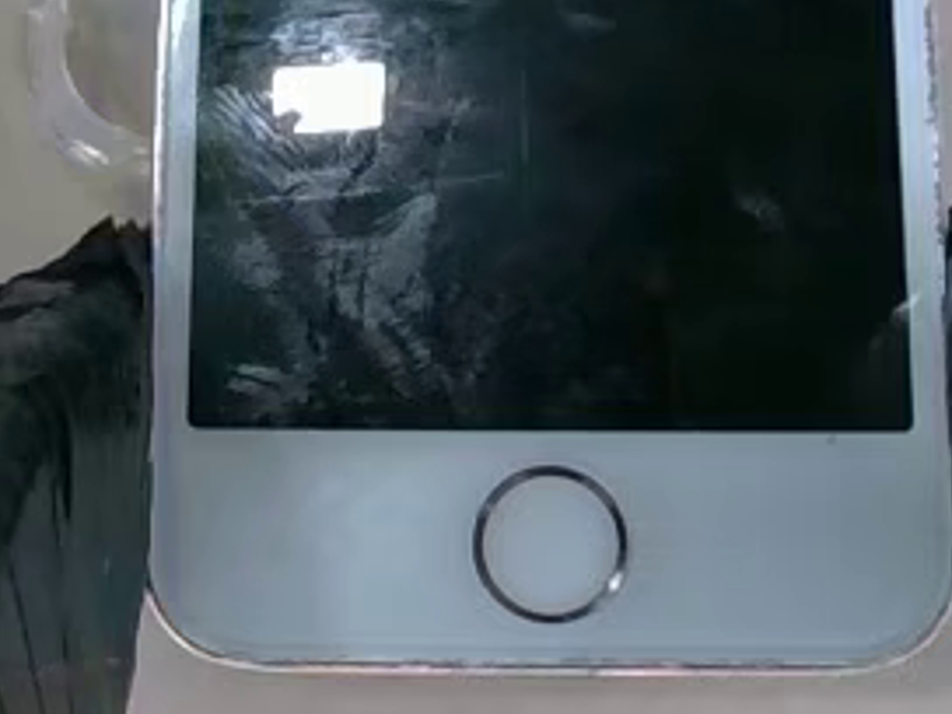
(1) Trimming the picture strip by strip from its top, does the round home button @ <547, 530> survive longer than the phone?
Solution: yes
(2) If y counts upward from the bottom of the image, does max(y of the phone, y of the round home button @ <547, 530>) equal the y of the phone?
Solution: yes
